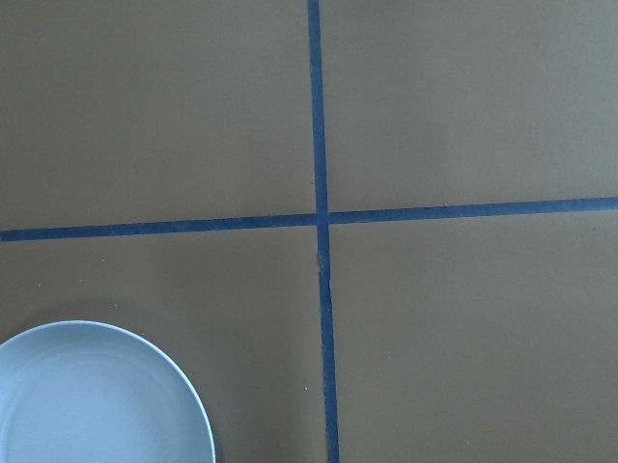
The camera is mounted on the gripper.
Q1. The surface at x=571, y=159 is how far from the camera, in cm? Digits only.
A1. 37.5

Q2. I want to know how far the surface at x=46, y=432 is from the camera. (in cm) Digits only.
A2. 38.2

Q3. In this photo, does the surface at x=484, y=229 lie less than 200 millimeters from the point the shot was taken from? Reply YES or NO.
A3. NO

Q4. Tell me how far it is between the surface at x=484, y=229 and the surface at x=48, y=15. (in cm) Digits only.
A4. 43.7

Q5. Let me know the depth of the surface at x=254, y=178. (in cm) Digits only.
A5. 39.0

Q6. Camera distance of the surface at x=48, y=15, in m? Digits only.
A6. 0.411

